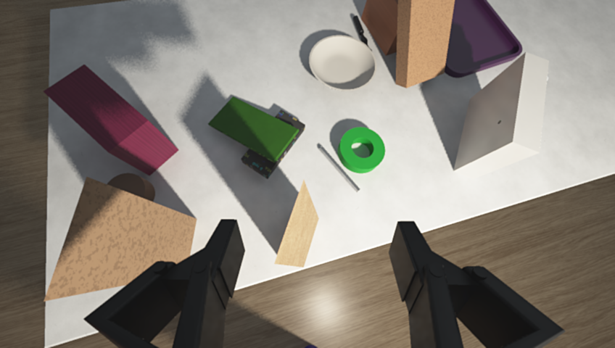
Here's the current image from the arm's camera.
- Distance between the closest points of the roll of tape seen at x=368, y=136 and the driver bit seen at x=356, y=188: 0.2 inches
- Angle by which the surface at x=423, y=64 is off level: 54°
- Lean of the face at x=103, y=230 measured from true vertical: 0°
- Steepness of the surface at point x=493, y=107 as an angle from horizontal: 90°
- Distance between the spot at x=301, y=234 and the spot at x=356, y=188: 5.3 inches
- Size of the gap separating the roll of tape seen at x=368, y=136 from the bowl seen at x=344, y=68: 2.4 inches
